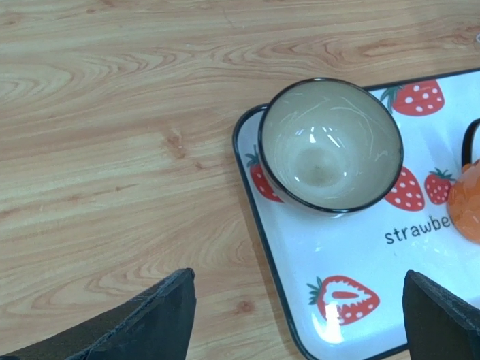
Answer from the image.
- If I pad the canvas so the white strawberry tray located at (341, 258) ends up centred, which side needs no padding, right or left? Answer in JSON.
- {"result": "left"}
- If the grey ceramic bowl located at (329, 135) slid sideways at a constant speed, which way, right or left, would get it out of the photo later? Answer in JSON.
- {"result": "left"}
